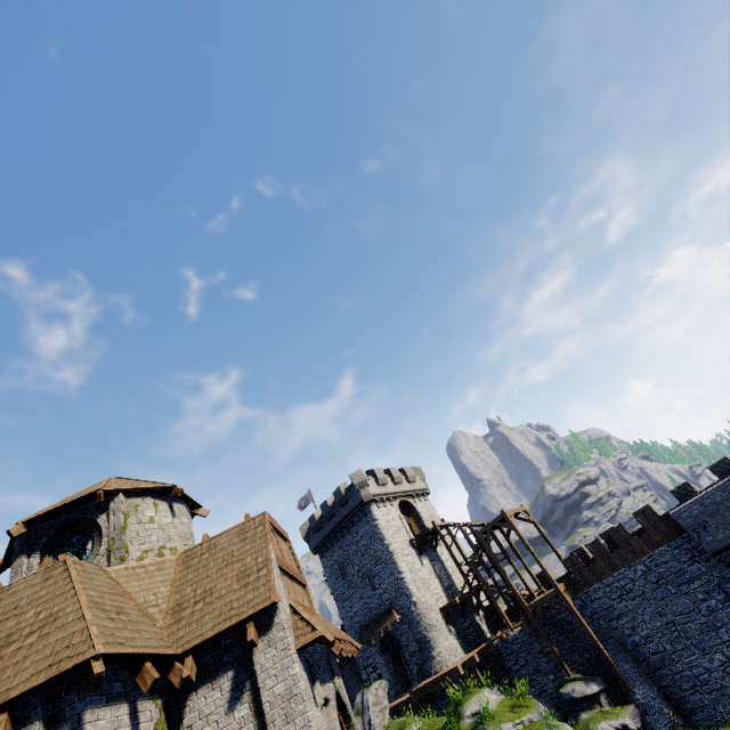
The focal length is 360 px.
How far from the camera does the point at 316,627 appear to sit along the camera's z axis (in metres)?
9.44

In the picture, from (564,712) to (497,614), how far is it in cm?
797

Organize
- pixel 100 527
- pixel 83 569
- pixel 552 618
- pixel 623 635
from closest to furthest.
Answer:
1. pixel 83 569
2. pixel 100 527
3. pixel 623 635
4. pixel 552 618

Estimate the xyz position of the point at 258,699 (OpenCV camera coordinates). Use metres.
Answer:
(-2.51, 7.87, 8.58)

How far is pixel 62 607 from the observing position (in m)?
7.90

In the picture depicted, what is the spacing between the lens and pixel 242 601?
9633 mm

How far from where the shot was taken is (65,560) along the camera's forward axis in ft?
31.0

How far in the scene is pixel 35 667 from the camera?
662 cm

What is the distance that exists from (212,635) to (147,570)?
3.77 meters

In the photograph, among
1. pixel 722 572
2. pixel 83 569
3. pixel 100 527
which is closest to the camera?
pixel 83 569

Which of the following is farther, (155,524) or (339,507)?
(339,507)

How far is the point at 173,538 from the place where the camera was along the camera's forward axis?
1316 cm

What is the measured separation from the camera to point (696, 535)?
2181 centimetres

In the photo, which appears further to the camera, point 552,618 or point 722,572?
point 552,618

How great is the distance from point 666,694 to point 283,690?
26969 millimetres

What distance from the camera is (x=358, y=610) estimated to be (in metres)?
34.5

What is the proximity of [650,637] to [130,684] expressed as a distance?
29.2 meters

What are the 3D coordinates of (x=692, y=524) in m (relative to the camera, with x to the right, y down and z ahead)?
(19.77, 9.59, 22.00)

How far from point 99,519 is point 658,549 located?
30.4 m

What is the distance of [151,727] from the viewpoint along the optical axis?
306 inches

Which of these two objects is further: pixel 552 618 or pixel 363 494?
pixel 363 494

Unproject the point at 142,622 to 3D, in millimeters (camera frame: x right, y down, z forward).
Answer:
(-5608, 6469, 9180)

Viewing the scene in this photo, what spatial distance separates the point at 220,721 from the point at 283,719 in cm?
153
